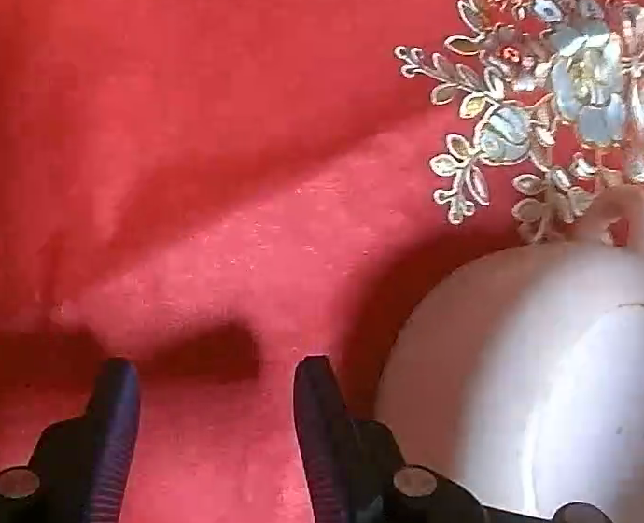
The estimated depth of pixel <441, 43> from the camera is 18.3 cm.
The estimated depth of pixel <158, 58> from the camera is 15.5 cm.
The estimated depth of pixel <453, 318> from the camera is 14.5 cm.
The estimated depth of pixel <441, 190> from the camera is 17.6 cm.
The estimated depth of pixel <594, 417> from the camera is 12.3 cm.
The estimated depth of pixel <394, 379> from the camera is 15.4 cm.
